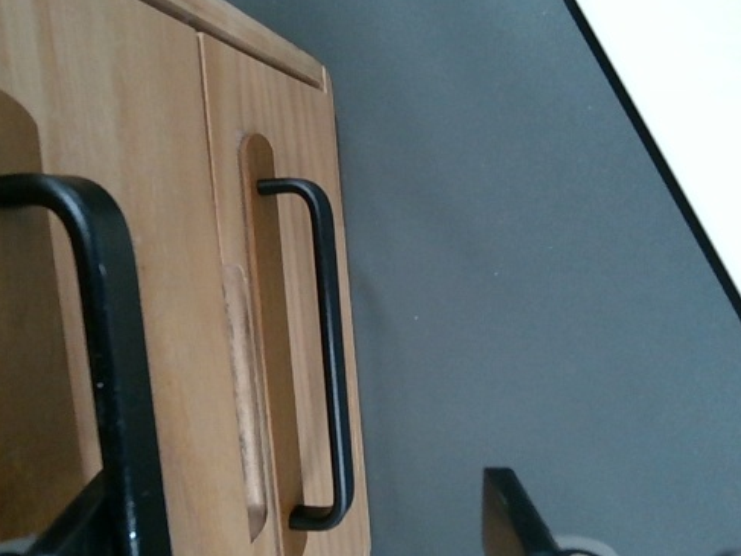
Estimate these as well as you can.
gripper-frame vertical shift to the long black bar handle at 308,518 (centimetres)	8 down
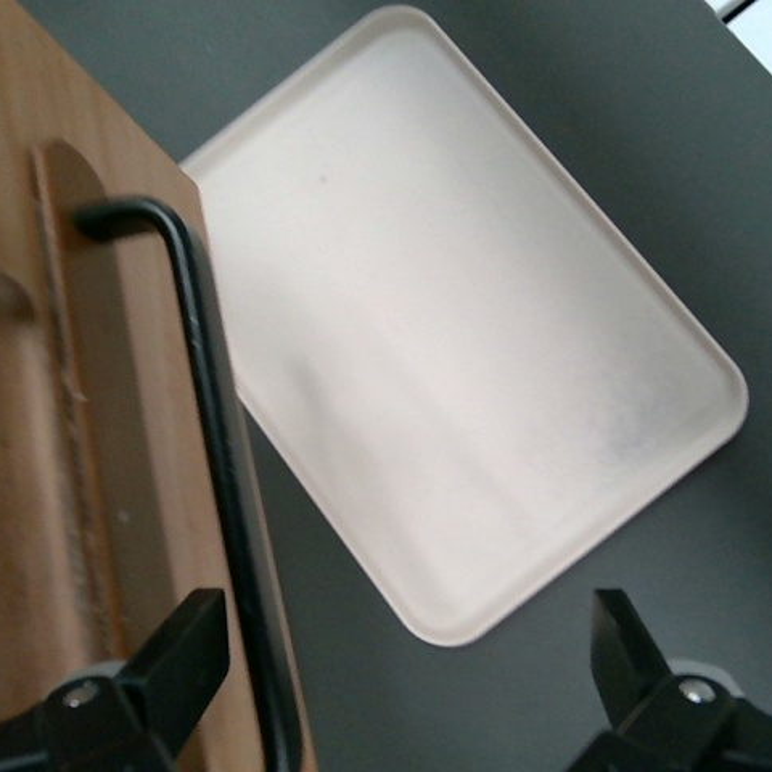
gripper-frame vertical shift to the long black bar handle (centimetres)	10 up
